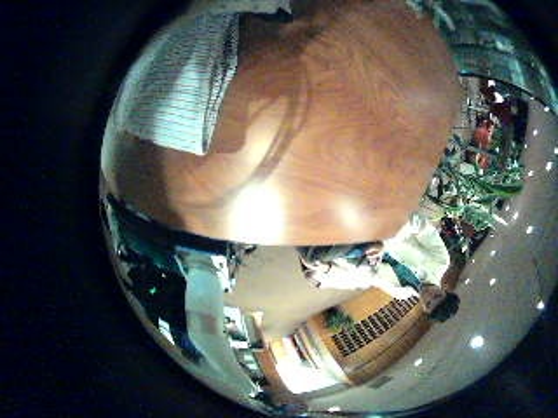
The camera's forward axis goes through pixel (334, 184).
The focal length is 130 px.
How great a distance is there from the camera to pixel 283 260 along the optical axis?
129.5cm

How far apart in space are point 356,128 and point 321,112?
5.4 centimetres

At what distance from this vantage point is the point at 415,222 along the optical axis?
26.67 inches

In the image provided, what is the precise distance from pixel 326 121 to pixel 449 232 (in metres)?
5.678

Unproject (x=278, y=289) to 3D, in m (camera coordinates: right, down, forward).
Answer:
(-0.853, 1.596, 1.524)

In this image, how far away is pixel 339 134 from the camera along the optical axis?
161 millimetres

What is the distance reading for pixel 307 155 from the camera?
0.154 meters

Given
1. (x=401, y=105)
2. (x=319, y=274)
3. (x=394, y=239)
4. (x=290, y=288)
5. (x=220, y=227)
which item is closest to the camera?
(x=220, y=227)

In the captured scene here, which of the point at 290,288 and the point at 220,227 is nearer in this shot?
the point at 220,227

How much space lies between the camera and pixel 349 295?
10.446 ft

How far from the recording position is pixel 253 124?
0.366 ft

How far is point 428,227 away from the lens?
65.5 cm

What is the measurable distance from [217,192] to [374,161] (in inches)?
8.82

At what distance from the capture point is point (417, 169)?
289 millimetres

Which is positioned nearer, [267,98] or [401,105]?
[267,98]

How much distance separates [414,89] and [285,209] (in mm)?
297

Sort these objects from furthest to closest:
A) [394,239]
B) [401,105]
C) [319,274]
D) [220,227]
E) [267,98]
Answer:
[394,239] > [319,274] > [401,105] > [220,227] > [267,98]

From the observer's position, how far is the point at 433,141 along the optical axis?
279 millimetres

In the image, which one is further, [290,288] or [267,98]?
[290,288]

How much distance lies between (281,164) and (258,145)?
0.109 ft

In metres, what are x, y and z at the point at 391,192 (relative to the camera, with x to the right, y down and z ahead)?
(0.123, 0.018, 0.272)

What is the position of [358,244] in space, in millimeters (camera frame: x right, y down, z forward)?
(123, 317, 641)

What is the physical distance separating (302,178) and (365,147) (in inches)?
4.00
